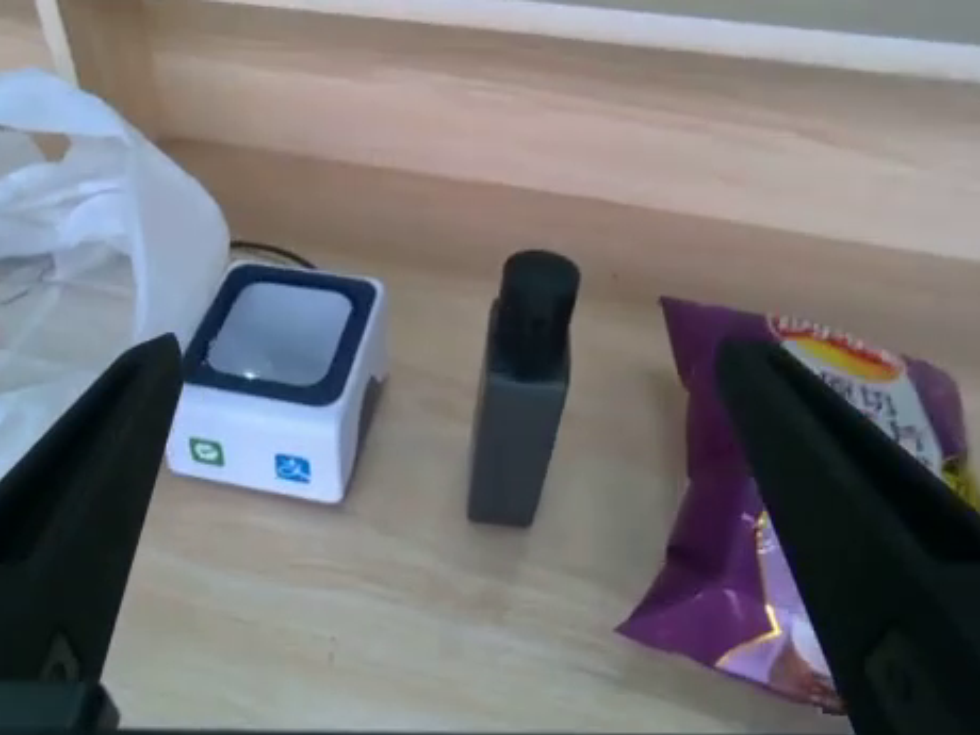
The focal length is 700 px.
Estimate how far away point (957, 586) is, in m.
0.072
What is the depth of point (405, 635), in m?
0.325
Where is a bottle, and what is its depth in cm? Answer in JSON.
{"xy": [512, 427], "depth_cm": 31.0}
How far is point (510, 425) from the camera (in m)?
0.310
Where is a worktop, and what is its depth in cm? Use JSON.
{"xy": [427, 618], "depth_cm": 33.1}
